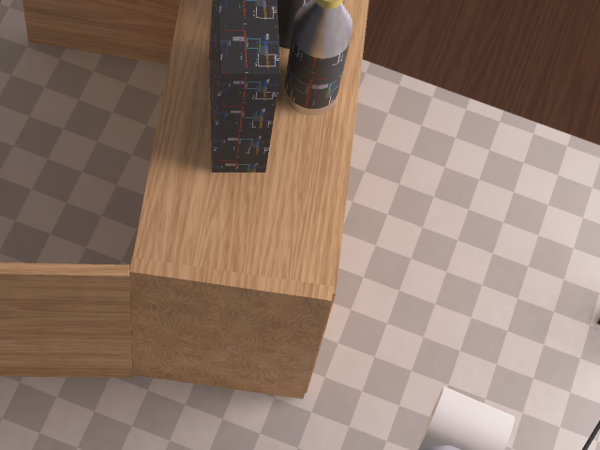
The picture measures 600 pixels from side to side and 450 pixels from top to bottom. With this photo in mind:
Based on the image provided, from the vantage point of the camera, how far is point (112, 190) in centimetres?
195.2

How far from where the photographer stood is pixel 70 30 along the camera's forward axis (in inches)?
78.76

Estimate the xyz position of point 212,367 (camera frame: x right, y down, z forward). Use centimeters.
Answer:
(-11.0, 17.9, 178.1)

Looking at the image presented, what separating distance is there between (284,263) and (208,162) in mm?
151

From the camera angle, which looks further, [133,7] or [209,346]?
[133,7]

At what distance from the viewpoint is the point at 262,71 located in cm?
142.8

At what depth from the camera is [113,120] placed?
200.1 cm

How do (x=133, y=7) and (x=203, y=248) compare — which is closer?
(x=203, y=248)

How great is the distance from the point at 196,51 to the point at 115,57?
1.296 feet

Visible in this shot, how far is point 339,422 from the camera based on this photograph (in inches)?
72.27

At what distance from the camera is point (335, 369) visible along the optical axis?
1867mm

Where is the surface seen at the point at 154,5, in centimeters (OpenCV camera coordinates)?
(-19.7, -29.7, 191.9)

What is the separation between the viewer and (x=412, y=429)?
1.84m

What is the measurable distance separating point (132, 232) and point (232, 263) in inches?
15.60

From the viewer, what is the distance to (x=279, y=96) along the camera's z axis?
166.4 cm

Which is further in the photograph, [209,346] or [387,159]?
[387,159]

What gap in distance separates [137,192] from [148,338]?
301mm
